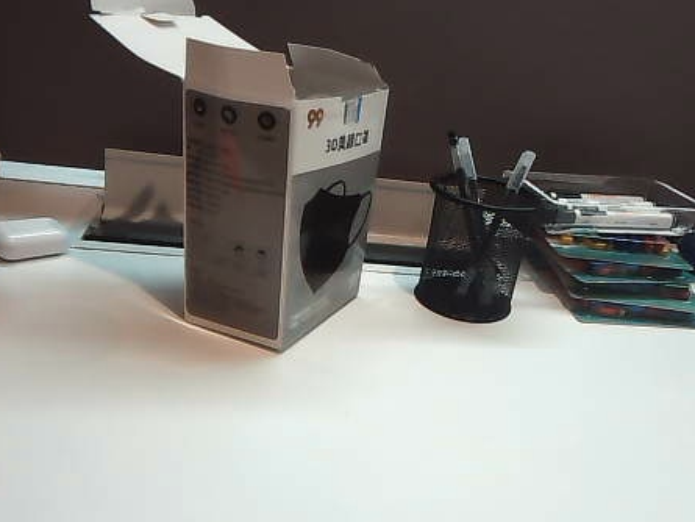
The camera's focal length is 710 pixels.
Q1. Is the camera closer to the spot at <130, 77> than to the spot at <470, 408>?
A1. No.

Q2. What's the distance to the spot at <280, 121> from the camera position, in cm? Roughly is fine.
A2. 43 centimetres.

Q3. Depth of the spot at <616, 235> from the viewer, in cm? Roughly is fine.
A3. 64 centimetres.

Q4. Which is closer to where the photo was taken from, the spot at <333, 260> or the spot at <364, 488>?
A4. The spot at <364, 488>.

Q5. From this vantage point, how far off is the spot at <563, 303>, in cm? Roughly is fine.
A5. 62 centimetres.

